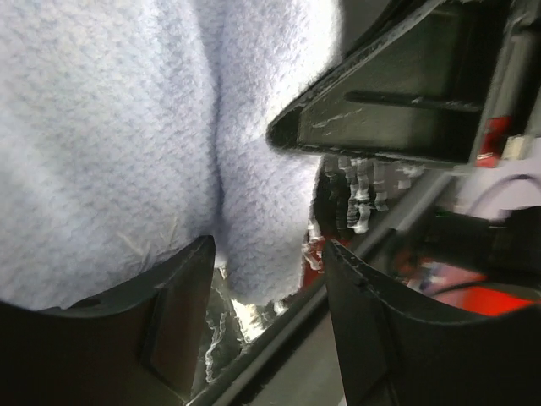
[request] How far is the towel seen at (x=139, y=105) from me, looking through this camera?
[A] 3 inches [B] 4 inches
[reply] B
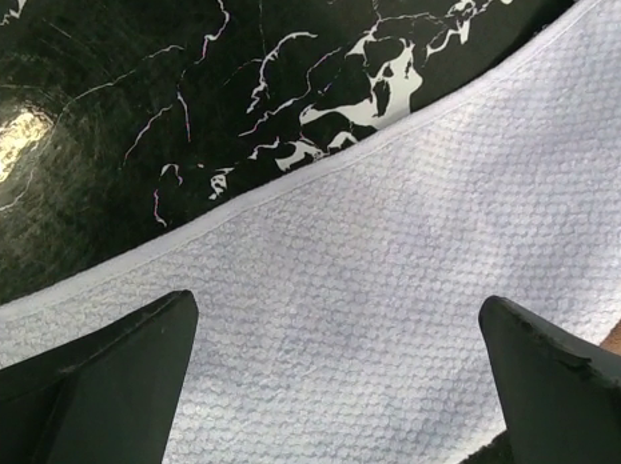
[request] How far is the white towel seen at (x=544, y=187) from me, looking through this camera?
[A] 5 inches [B] 9 inches
[reply] B
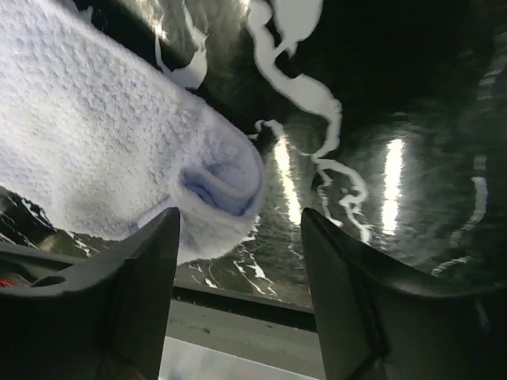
[request] How far is the towel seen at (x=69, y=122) from me, looking through this camera?
[A] 4 inches [B] 6 inches [C] 9 inches [D] 2 inches
[reply] B
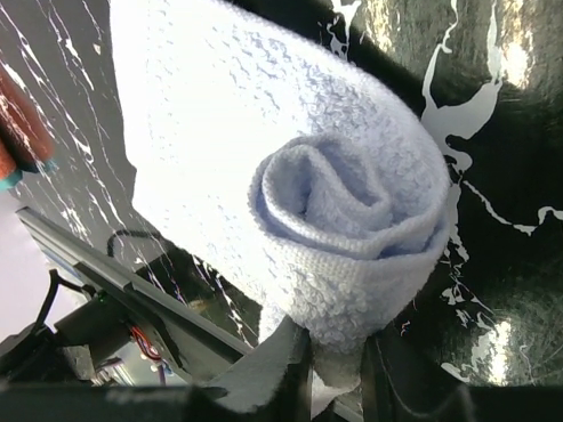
[request] How far is the towel seen at (x=283, y=165) from me, looking through this camera?
[A] 4 inches [B] 2 inches [C] 13 inches [D] 7 inches
[reply] A
